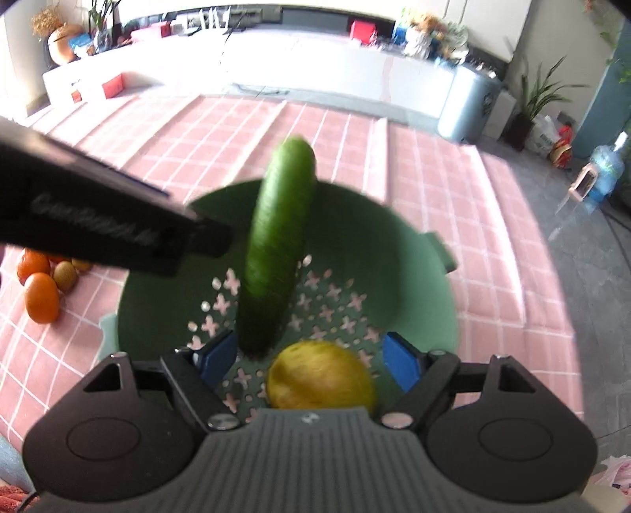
[request] What is the range offset of the spot at pixel (285, 63) behind the yellow fruit seen at (320, 381)?
[reply] 117.6 centimeters.
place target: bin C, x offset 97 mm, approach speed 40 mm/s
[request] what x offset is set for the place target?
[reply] 97 mm
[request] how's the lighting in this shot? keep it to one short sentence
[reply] It's bright, with the top left blown out.
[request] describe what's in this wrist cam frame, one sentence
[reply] A gripper is over a table with a pink checked cloth, where a green colander holds a cucumber and a yellow fruit, with some orange fruit off to the left.
[request] Of the spot at pixel (223, 35) and the spot at pixel (117, 285), which sits deeper in the scene?
[reply] The spot at pixel (223, 35).
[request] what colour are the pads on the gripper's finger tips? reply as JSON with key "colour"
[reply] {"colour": "blue"}
